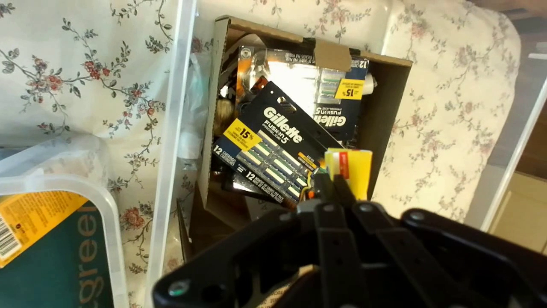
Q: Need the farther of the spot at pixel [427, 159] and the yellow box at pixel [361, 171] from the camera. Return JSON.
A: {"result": "spot at pixel [427, 159]"}
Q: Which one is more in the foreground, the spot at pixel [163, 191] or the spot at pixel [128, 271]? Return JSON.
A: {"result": "spot at pixel [163, 191]"}
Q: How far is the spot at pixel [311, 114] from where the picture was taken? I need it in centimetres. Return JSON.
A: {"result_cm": 48.1}
